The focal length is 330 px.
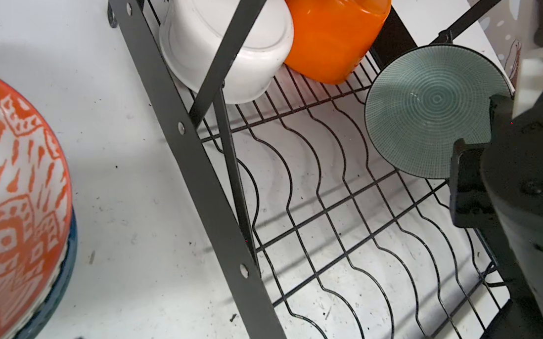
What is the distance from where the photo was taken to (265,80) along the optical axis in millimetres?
262

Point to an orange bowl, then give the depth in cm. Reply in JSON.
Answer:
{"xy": [337, 11], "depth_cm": 28.2}

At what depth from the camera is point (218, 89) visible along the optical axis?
176mm

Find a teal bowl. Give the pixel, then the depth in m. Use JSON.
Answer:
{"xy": [424, 108], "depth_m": 0.310}

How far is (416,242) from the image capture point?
0.35 m

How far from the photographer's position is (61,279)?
14.8 cm

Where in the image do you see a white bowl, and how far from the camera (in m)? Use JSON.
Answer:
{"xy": [203, 2], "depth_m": 0.240}

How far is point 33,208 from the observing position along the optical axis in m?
0.15

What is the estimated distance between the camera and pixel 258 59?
24.5cm

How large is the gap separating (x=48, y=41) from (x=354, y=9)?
252 millimetres

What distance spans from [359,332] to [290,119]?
18.6 centimetres

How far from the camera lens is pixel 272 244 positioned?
0.908 feet

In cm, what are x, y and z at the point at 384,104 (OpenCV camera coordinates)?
(10.5, -5.8, 31.8)

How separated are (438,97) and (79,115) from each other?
300 mm

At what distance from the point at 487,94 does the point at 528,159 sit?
0.632ft

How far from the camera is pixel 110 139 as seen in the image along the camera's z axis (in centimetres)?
25.0

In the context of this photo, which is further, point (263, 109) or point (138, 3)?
point (263, 109)

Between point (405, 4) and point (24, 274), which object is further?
point (405, 4)

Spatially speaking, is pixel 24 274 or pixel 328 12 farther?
pixel 328 12

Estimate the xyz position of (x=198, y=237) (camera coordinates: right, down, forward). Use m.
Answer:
(-0.057, 0.048, 0.255)
